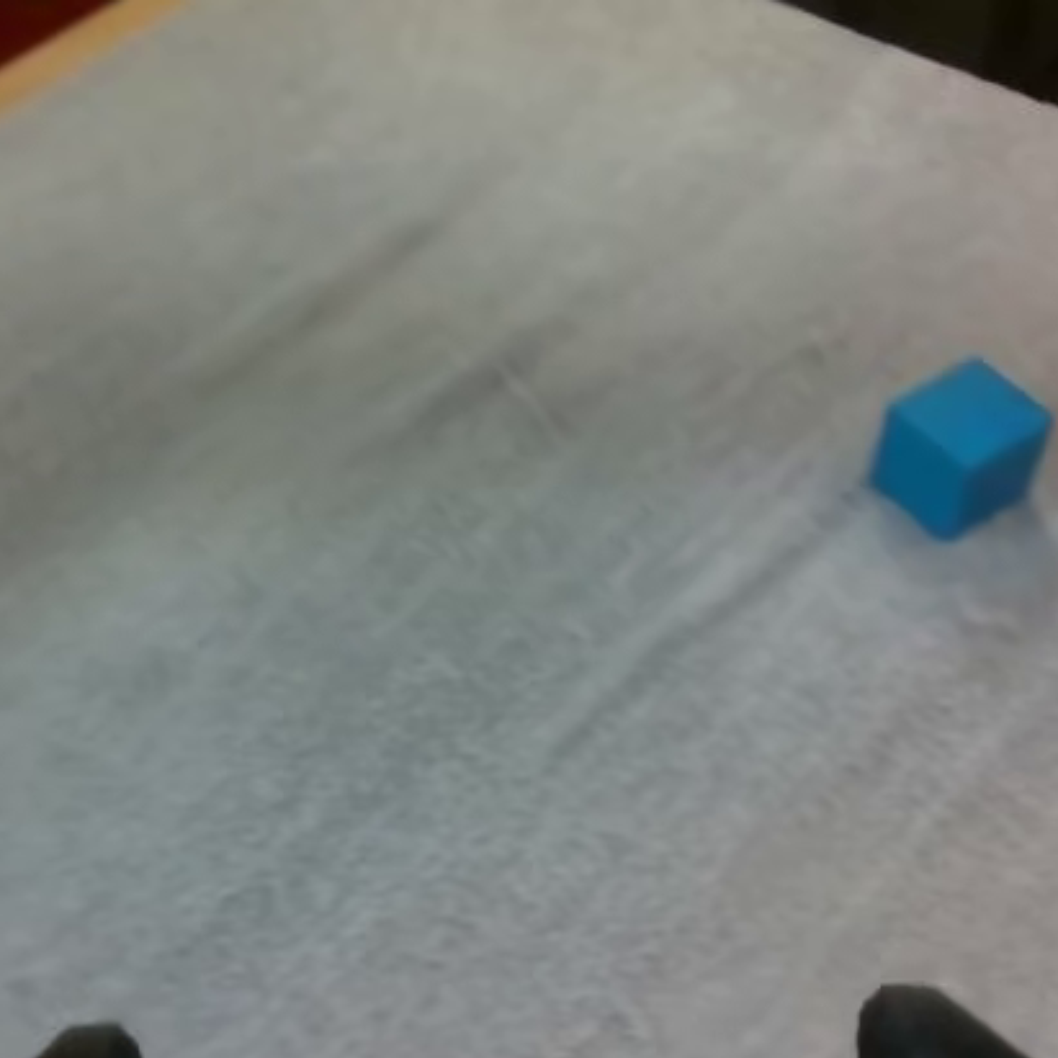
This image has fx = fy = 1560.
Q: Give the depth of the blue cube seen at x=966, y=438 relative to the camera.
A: 0.524 m
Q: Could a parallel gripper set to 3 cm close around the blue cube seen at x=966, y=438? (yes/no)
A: no
